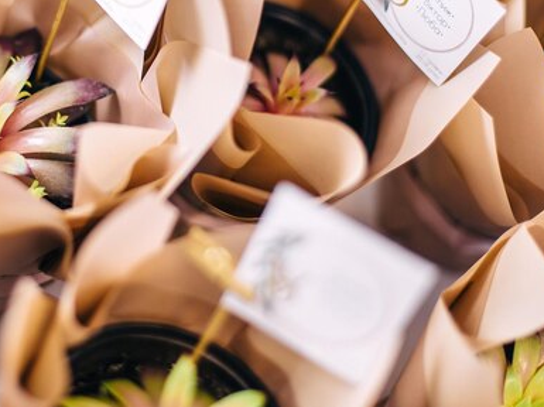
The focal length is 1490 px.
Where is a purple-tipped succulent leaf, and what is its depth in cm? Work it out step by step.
Location: (55, 101)
Edge pixels: (4, 125), (103, 84)
Span in pixels = √((103 - 4)² + (125 - 84)²) = 107 px
Physical span ≈ 3.7 cm
Depth = focal length × physical span / span in pixels = 1490 × 3.7 / 107 = 51.5 cm
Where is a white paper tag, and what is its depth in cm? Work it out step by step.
Location: (327, 284)
Edge pixels: (253, 236), (400, 332)
Span in pixels = √((400 - 253)² + (332 - 236)²) = 176 px
Physical span ≈ 5.0 cm
Depth = focal length × physical span / span in pixels = 1490 × 5.0 / 176 = 42.3 cm
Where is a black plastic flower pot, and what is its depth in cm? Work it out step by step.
Location: (311, 47)
Edge pixels: (266, 3), (377, 133)
Span in pixels = √((377 - 266)² + (133 - 3)²) = 171 px
Physical span ≈ 6.7 cm
Depth = focal length × physical span / span in pixels = 1490 × 6.7 / 171 = 58.4 cm
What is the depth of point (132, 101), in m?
0.52
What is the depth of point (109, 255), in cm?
44.2
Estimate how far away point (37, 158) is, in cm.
50.9
